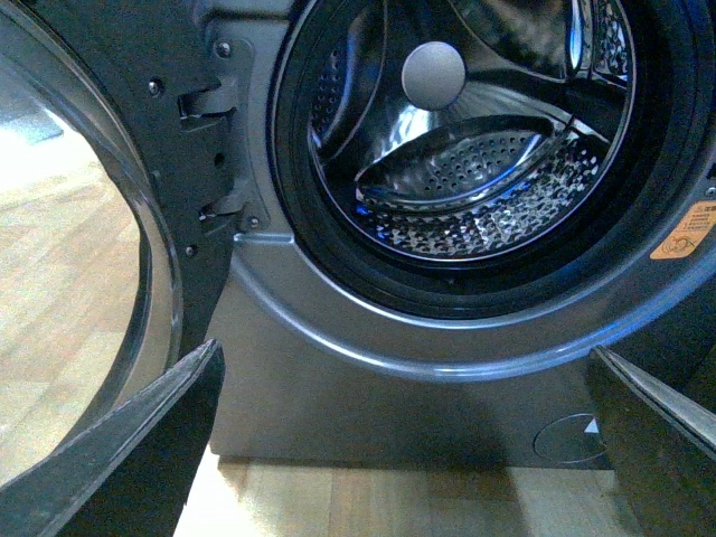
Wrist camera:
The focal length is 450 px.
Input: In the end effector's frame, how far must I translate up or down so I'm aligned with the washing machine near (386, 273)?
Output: Down by 6.9 inches.
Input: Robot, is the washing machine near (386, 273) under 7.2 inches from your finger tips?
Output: Nope.
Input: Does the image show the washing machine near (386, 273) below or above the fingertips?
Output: Above.
